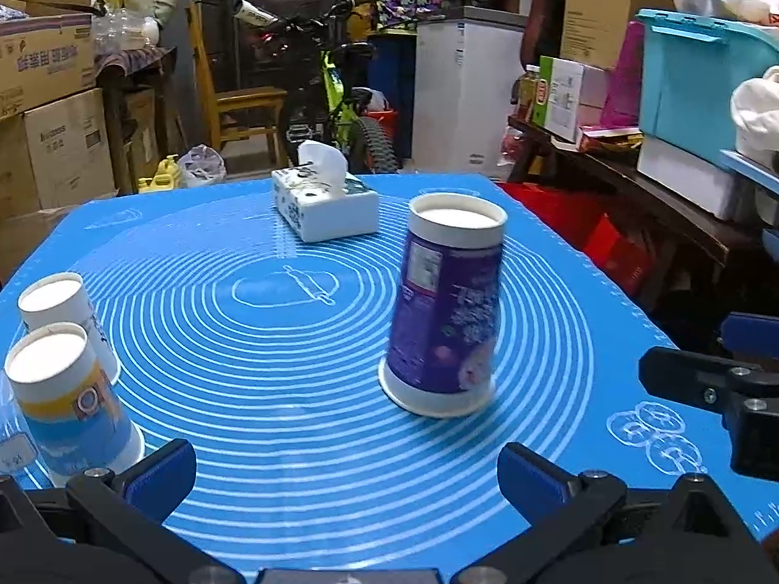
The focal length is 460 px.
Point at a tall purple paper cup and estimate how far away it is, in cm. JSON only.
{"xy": [436, 369], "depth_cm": 27.2}
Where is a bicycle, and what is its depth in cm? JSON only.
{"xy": [312, 108], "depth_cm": 157.8}
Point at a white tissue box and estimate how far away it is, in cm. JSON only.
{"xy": [316, 214], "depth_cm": 47.6}
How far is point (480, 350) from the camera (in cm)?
26.8
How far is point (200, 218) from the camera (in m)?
0.562
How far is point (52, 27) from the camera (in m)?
0.767
